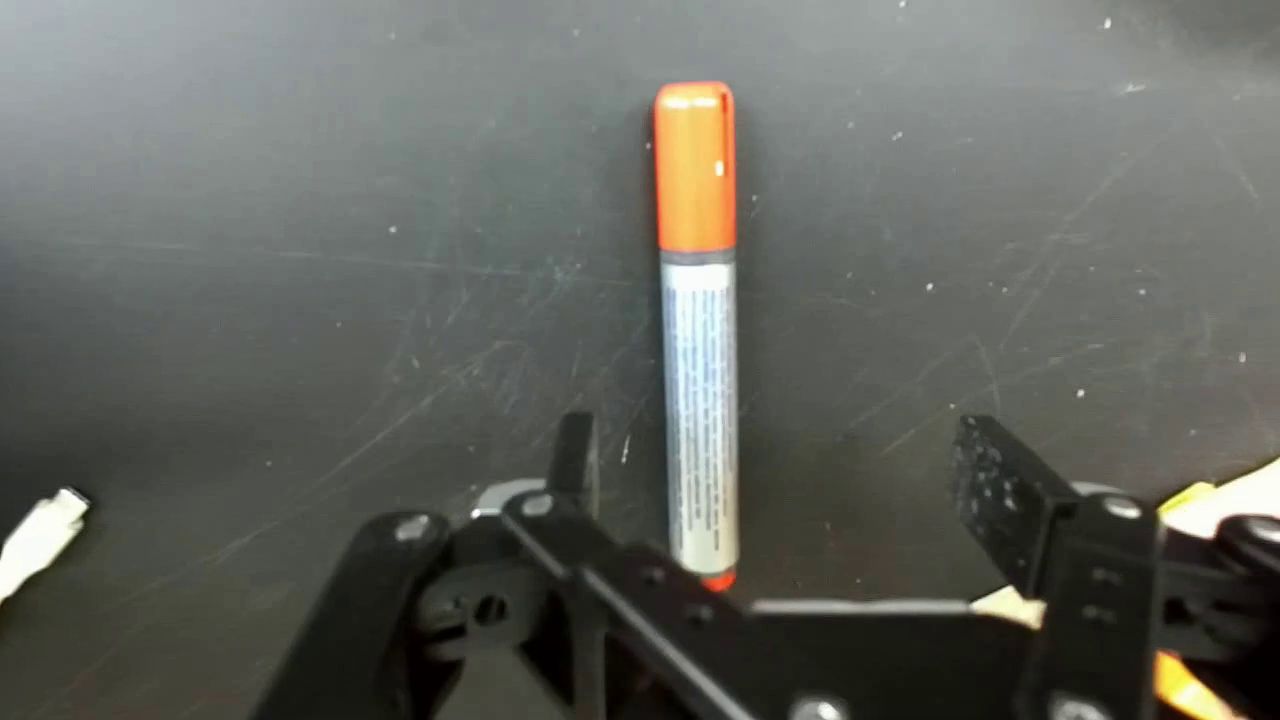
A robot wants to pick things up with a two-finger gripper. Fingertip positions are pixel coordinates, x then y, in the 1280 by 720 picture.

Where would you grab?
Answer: [[620, 356], [774, 346]]

